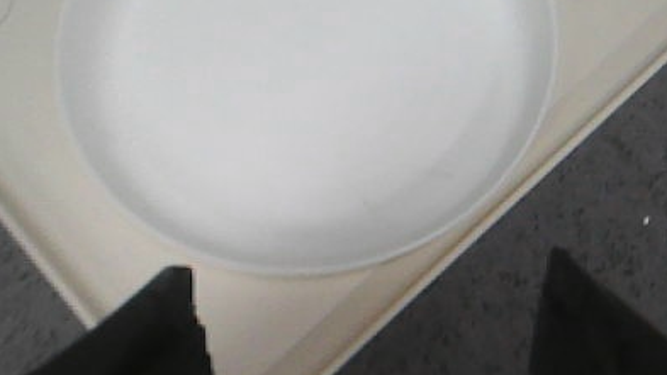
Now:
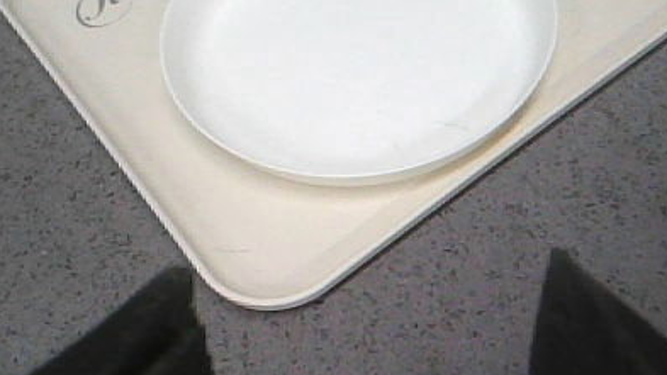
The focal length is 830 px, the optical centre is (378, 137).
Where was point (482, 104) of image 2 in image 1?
[468, 142]
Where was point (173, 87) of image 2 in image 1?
[82, 144]
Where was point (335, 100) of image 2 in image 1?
[287, 141]
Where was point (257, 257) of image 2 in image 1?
hidden
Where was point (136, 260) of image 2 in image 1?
hidden
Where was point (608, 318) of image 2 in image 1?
on the gripper
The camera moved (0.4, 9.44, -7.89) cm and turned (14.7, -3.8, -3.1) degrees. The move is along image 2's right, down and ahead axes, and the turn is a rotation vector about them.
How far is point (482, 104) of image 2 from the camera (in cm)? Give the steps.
Match in image 1: (468, 142)
Lens distortion: small
Without the rotation = (468, 142) rotated by (-14.7, 3.8, 3.1) degrees = (522, 368)
Shift in y = 368 - 104 = 264 px
Pixels from centre = 368 - 137 = 231 px
Depth = (focal length * move down - pixels from centre * move ahead) / shift = (830 * 9.44 - 231 * (-7.89)) / 264 = (7835.2 - (-1822.59)) / 264 = 9657.79 / 264 = 36.6 cm
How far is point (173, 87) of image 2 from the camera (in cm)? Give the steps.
Match in image 1: (82, 144)
Lens distortion: small
Without the rotation = (82, 144) rotated by (-14.7, 3.8, 3.1) degrees = (129, 345)
Shift in y = 345 - 87 = 258 px
Pixels from centre = 345 - 137 = 208 px
Depth = (focal length * move down - pixels from centre * move ahead) / shift = (830 * 9.44 - 208 * (-7.89)) / 258 = (7835.2 - (-1641.12)) / 258 = 9476.32 / 258 = 36.7 cm
